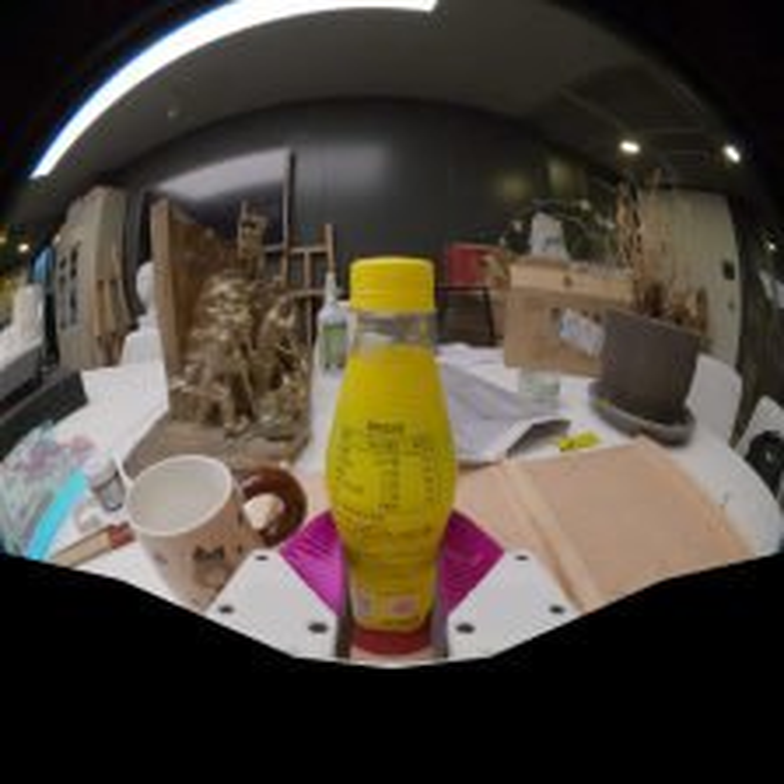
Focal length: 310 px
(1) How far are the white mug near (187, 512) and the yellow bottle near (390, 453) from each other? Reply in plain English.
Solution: The vector from the white mug near (187, 512) to the yellow bottle near (390, 453) has a length of 193 millimeters.
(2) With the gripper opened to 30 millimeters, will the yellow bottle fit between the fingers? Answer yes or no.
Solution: no
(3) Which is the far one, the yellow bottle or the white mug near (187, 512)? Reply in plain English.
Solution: Out of the yellow bottle and the white mug near (187, 512), the one further from the camera is the white mug.
